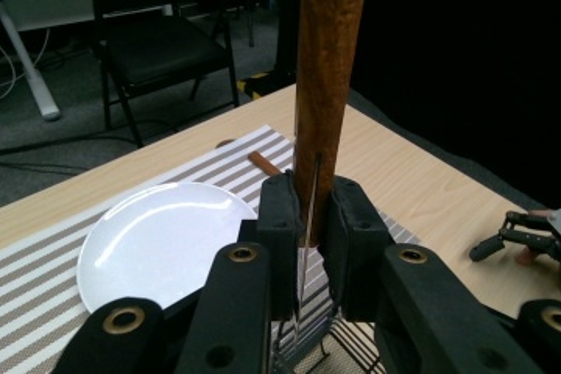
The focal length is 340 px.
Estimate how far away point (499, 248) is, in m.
0.389
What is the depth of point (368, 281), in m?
0.080
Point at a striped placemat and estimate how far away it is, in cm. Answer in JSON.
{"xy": [17, 309], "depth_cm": 33.0}
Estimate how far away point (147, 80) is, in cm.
106.0
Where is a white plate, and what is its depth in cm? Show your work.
Position in the image: (153, 243)
Edges: (79, 293), (237, 198)
Span in pixels = sqrt((237 - 79)^2 + (293 - 198)^2) = 184 px
Real span: about 19.4 cm
Depth = focal length * real span / span in pixels = 340 * 19.4 / 184 = 35.8 cm
